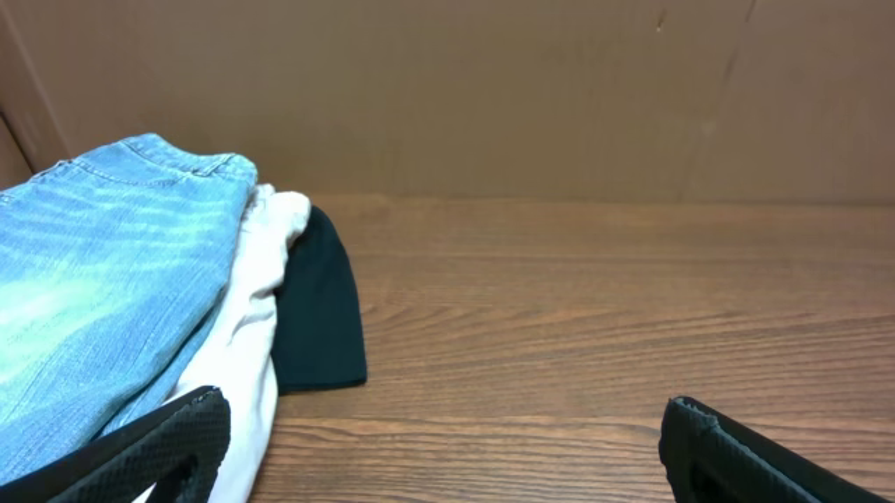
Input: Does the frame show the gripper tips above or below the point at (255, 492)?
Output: above
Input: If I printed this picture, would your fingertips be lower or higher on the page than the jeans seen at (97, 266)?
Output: lower
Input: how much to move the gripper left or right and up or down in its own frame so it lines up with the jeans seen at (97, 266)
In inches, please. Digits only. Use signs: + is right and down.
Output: (-10.3, 3.3)
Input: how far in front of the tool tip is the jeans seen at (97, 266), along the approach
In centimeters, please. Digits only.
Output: 22.3
